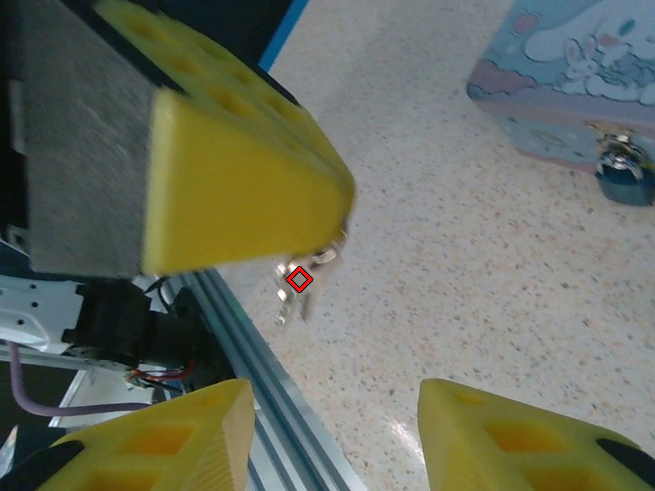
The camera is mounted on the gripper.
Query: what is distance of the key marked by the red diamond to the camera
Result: 91 millimeters
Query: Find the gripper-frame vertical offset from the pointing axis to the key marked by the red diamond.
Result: up: 26 millimeters
